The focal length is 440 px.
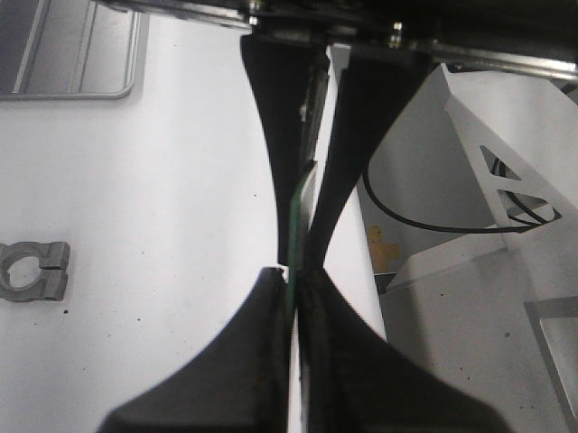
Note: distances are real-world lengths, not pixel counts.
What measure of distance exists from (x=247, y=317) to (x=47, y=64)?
1.305ft

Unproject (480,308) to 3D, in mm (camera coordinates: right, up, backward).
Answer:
(267, -157, -622)

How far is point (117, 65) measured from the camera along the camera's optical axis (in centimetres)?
40.5

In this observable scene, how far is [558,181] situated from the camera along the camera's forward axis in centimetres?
39.0

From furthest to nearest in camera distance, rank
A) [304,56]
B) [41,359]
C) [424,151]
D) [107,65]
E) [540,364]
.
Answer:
1. [424,151]
2. [540,364]
3. [107,65]
4. [41,359]
5. [304,56]

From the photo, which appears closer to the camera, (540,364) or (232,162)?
(232,162)

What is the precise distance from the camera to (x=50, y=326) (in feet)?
0.964

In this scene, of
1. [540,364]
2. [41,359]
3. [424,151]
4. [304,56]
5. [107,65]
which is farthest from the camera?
[424,151]

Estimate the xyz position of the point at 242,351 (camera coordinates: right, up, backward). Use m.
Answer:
(-0.008, -0.026, -0.076)

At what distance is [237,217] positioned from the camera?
343mm

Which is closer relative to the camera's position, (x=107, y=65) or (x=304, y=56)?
(x=304, y=56)

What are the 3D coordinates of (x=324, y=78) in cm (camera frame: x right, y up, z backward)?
(1.0, 3.5, -13.1)

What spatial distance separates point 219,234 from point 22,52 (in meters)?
0.256

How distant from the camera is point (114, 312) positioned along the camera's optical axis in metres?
0.301

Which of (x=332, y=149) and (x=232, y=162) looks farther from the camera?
(x=232, y=162)

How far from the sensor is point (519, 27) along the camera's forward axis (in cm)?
12.1

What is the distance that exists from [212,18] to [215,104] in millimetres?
276

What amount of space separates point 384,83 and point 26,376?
285 mm

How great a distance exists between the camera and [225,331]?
3.34 inches

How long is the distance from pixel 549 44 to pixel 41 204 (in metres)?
0.339

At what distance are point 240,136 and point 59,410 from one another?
0.768 ft

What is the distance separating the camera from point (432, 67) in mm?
120

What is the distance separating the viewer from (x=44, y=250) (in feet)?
1.012
